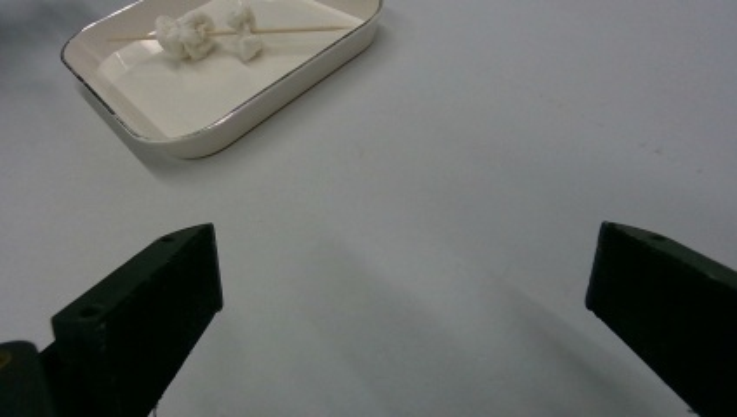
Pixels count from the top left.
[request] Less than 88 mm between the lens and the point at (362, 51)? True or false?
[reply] false
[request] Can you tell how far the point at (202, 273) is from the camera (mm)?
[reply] I'd estimate 82 mm.
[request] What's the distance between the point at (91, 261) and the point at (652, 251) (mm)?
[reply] About 182 mm apart.
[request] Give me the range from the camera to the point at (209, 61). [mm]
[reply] Roughly 218 mm.
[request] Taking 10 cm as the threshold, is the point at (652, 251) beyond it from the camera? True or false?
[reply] false
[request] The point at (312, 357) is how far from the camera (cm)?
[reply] Looks like 12 cm.
